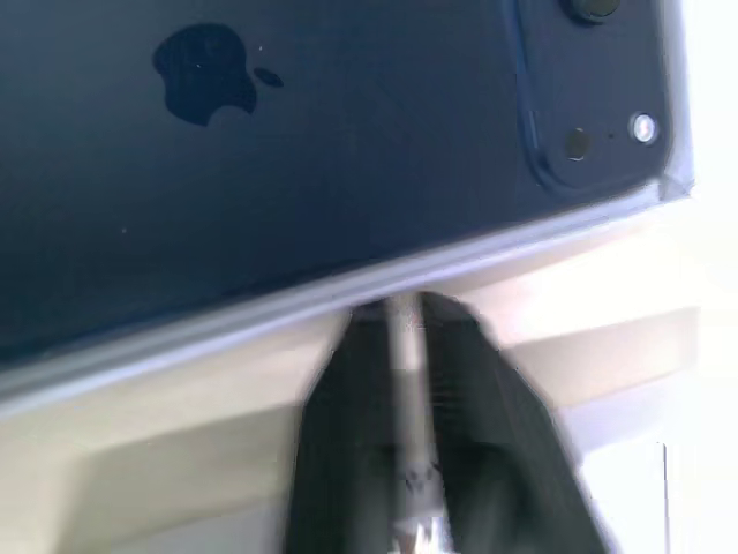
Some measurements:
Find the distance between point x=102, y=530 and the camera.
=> Estimated at 96 millimetres.
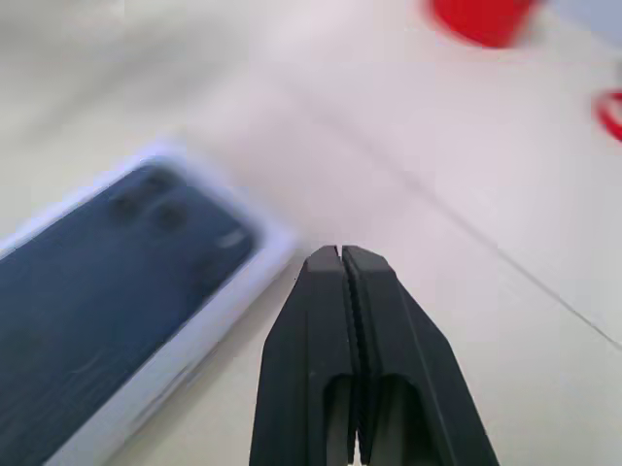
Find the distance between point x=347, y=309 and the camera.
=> Estimated at 72 millimetres.
